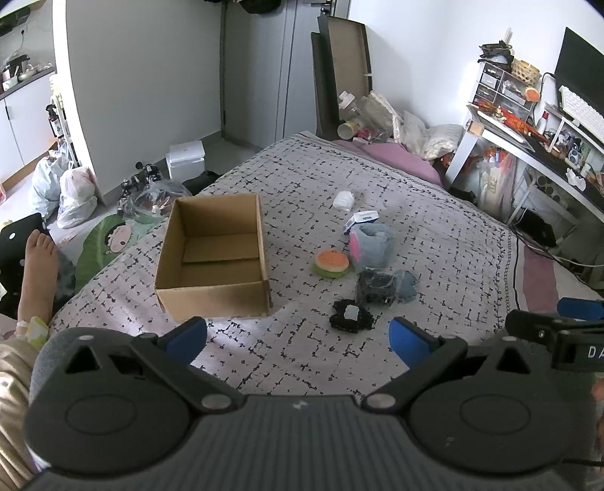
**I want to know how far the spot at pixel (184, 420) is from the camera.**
Around 2.0in.

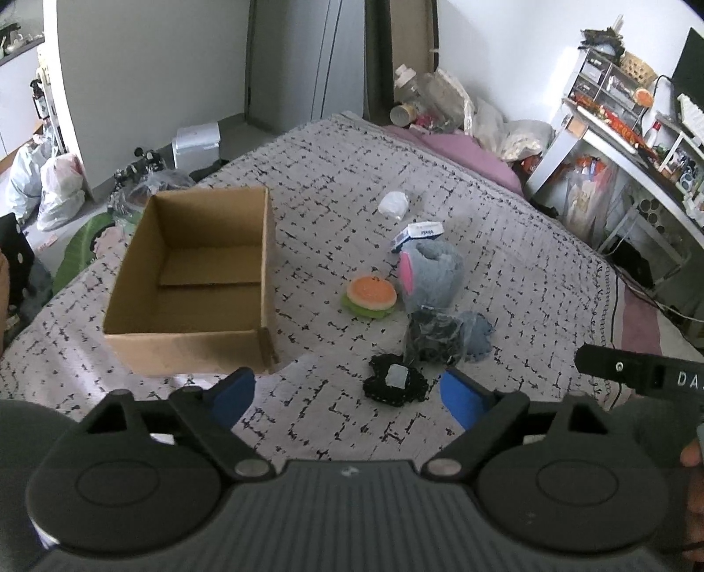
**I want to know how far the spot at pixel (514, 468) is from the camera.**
Around 2.2in.

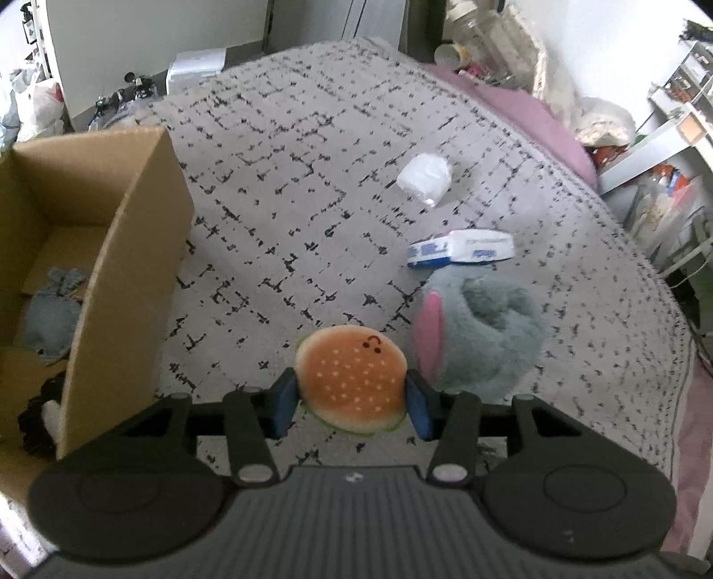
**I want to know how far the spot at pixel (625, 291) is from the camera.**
Around 11.8in.

